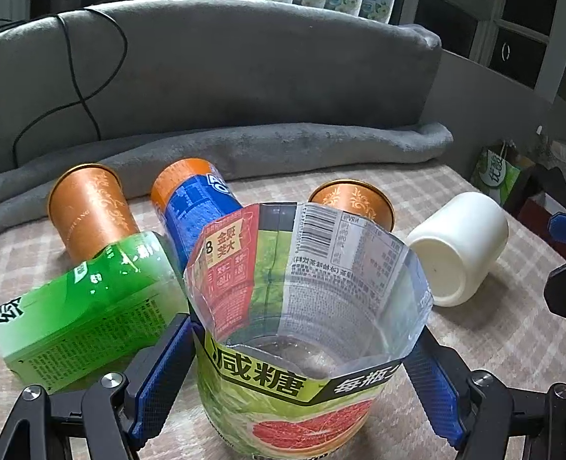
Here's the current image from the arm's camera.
The camera depth at the spot at pixel x=317, y=98 is 14.9 inches.
The range offset of the spot at pixel x=92, y=82 beyond the spot at pixel x=285, y=425 is 6.2 inches.
The actual distance between the spot at pixel x=339, y=318 and the spot at pixel x=285, y=425 is close to 2.5 inches.
The spot at pixel x=131, y=34 appears at a camera distance of 9.1 inches.
The camera depth at the spot at pixel x=149, y=252 is 6.2 inches.
